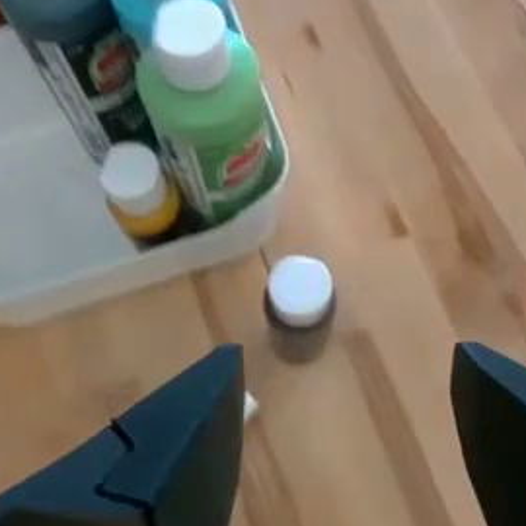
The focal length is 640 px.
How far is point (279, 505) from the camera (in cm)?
33.1
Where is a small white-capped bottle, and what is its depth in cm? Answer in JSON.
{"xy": [302, 293], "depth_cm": 26.6}
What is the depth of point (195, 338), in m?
0.36
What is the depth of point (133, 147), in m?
0.28
